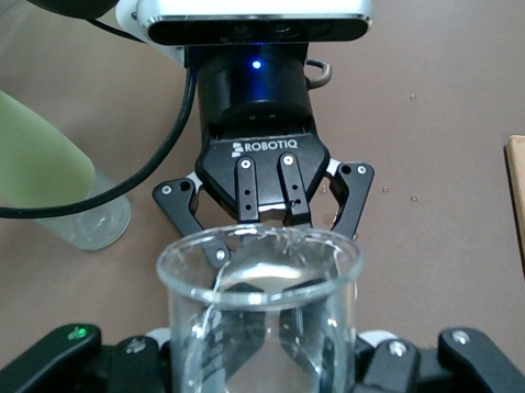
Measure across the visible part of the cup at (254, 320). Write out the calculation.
True size ≈ 5.0 cm
Edge pixels: (170, 320), (354, 320)
Size in the image = 354 − 170 = 184 px
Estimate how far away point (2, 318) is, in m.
0.41
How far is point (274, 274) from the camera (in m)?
0.14
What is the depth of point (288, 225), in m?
0.22
